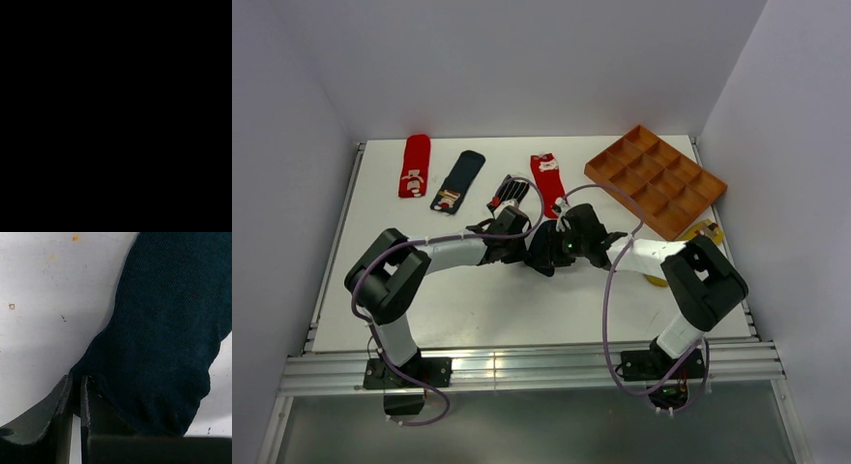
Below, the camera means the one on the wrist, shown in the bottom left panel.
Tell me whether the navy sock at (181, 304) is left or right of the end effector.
right

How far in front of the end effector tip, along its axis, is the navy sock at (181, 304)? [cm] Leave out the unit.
3.3

